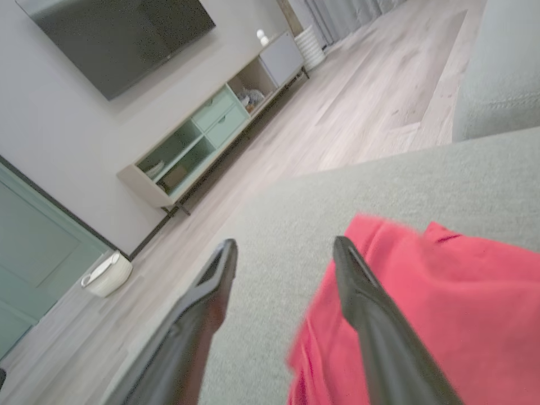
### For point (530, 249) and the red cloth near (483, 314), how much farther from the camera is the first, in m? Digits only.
0.024

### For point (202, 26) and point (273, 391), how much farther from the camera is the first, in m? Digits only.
2.186

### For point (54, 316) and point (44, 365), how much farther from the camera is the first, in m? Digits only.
0.528

